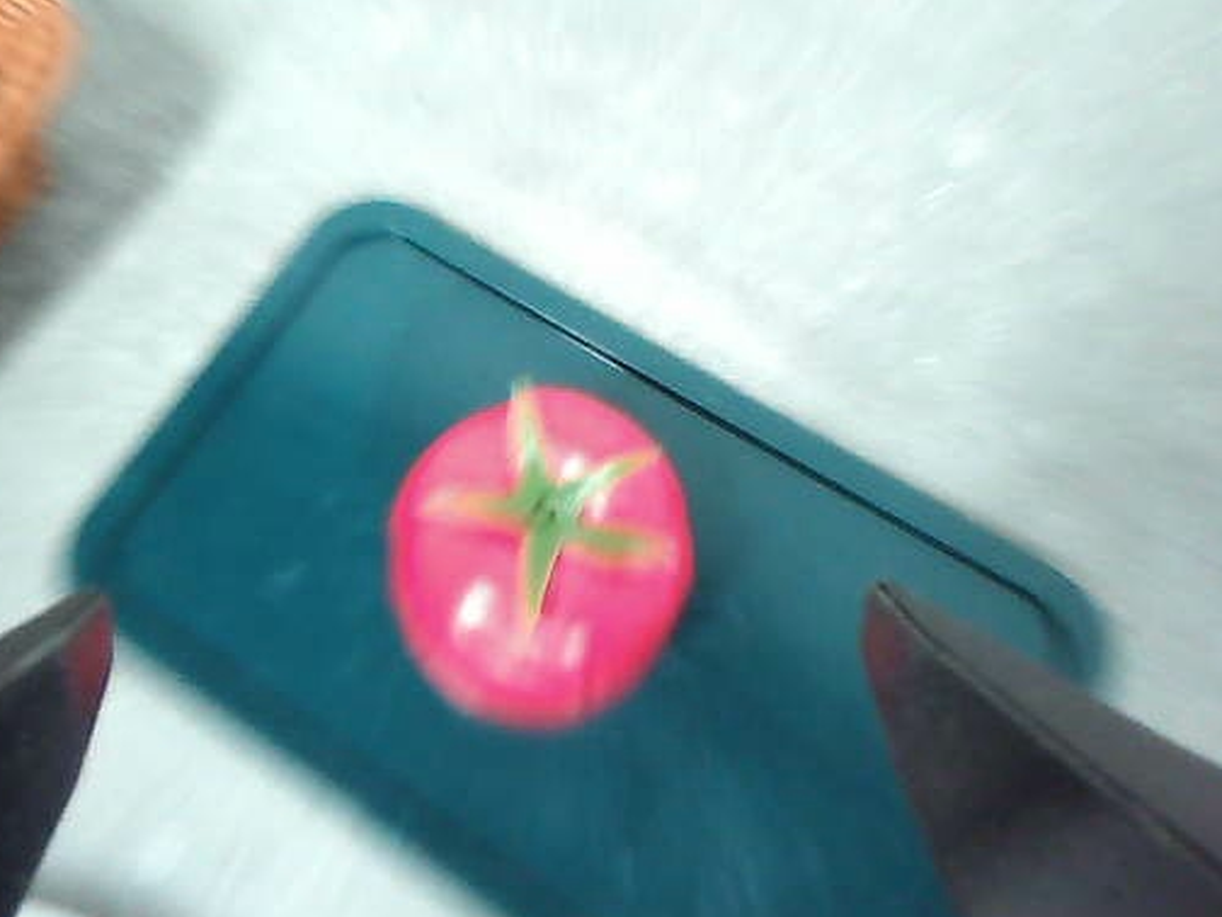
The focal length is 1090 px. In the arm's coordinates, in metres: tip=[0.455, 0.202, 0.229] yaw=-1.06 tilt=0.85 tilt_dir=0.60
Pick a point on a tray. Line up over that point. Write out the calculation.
Tray: pixel (728, 809)
Going straight down, the gripper lands at: (554, 797)
Error right in the image ≈ 0.046 m
Error up in the image ≈ -0.003 m
Image right, in the arm's axes = (cos(yaw), sin(yaw)) = (cos(-1.06), sin(-1.06)) = (0.489, -0.872)
Image up, in the arm's axes = (-sin(yaw), cos(yaw)) = (0.872, 0.489)
Move = error right · image right + error up · image up = 0.046 · (0.489, -0.872) + (-0.003) · (0.872, 0.489) = (0.020, -0.042) m
New position = tip + move = (0.455, 0.202) + (0.020, -0.042) = (0.475, 0.160) m
Distance to move = √(0.020² + (-0.042)²) = 0.047 m
Lined up already (within 0.02 m)? 0.047 ≥ 0.02, so no
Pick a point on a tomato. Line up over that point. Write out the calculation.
Tomato: pixel (541, 566)
Going straight down, the gripper lands at: (554, 797)
Error right in the image ≈ 0.000 m
Error up in the image ≈ 0.041 m
Image right, in the arm's axes = (cos(yaw), sin(yaw)) = (cos(-1.06), sin(-1.06)) = (0.489, -0.872)
Image up, in the arm's axes = (-sin(yaw), cos(yaw)) = (0.872, 0.489)
Move = error right · image right + error up · image up = 0.000 · (0.489, -0.872) + 0.041 · (0.872, 0.489) = (0.036, 0.020) m
New position = tip + move = (0.455, 0.202) + (0.036, 0.020) = (0.491, 0.222) m
Distance to move = √(0.036² + 0.020²) = 0.041 m
Lined up already (within 0.02 m)? 0.041 ≥ 0.02, so no
